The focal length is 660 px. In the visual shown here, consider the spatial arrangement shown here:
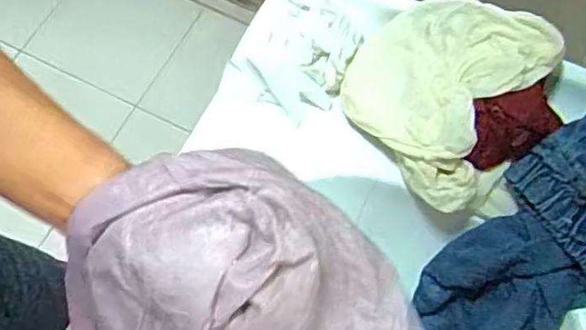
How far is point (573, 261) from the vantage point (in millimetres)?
499

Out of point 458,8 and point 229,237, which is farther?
point 458,8

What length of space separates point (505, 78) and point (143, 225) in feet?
1.044

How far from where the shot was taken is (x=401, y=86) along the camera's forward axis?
53.7 centimetres

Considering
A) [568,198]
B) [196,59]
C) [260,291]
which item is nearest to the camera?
[260,291]

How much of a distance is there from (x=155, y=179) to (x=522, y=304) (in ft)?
1.119

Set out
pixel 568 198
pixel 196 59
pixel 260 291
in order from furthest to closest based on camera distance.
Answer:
pixel 196 59 > pixel 568 198 > pixel 260 291

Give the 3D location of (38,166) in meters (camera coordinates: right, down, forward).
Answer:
(-0.127, 0.001, 0.329)

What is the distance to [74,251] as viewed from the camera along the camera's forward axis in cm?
35.8

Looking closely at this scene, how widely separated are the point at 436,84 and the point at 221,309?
296mm

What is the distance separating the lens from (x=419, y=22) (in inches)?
21.19

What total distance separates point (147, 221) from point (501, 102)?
310 mm

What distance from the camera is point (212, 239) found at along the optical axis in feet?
1.020

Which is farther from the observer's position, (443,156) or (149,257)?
(443,156)

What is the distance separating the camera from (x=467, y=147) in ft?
1.668

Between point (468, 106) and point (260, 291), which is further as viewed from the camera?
point (468, 106)

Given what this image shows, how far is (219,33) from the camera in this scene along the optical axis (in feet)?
5.257

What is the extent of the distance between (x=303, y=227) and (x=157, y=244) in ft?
0.229

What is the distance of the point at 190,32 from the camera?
1.613 m

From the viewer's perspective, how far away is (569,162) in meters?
0.485

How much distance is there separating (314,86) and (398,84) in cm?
7.2

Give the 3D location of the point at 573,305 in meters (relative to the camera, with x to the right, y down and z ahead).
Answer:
(0.219, 0.110, 0.515)

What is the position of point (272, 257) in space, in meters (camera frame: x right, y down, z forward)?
(-0.010, 0.043, 0.308)
